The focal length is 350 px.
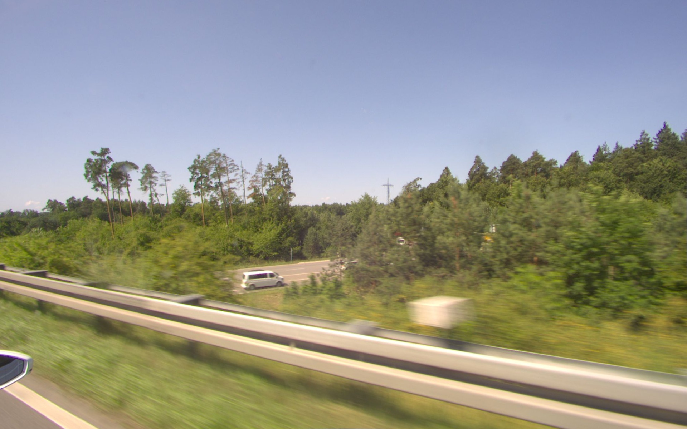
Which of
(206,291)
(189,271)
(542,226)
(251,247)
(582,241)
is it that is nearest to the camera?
(206,291)

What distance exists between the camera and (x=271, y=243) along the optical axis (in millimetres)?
70471

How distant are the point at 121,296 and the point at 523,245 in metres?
23.0

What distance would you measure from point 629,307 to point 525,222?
28.7ft

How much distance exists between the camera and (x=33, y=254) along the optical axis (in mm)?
13842

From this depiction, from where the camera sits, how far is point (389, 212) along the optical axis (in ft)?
77.7

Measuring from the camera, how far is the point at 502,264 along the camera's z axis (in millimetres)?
21934

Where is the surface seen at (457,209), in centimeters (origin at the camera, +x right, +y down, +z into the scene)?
(789, -79, 2435)

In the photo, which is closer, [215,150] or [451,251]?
[451,251]

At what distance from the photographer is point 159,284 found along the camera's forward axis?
9.17 metres

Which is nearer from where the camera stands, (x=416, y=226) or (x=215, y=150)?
(x=416, y=226)

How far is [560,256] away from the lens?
18.2m

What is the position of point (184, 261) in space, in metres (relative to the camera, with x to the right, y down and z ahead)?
(-4.51, 1.09, 9.91)

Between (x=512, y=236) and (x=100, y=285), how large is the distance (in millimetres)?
22384

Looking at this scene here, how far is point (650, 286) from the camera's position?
17390 millimetres

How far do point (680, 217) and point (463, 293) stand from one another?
45.1ft

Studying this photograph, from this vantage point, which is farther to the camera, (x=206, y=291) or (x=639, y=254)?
(x=639, y=254)

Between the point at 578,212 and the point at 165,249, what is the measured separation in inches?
870

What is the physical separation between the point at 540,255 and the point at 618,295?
4567 millimetres

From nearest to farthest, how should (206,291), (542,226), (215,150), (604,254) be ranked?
(206,291) < (604,254) < (542,226) < (215,150)

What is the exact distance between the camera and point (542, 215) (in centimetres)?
2081

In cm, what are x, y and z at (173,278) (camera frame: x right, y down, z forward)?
(-443, 143, 914)

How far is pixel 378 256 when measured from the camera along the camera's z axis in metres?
23.4
